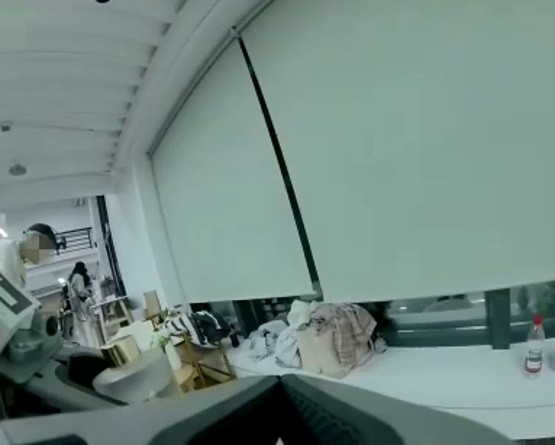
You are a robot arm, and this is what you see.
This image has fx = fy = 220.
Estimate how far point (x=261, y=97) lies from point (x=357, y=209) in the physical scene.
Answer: About 888 millimeters
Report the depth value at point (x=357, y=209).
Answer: About 970 millimeters
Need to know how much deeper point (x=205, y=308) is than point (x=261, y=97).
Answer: About 818 millimeters
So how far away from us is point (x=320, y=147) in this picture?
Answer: About 1069 millimeters
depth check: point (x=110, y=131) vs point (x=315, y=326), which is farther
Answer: Point (x=110, y=131)
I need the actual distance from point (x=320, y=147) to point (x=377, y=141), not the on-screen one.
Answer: About 276 millimeters
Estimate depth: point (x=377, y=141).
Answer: About 890 millimeters
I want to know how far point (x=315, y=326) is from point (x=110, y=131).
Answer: About 2977 millimeters
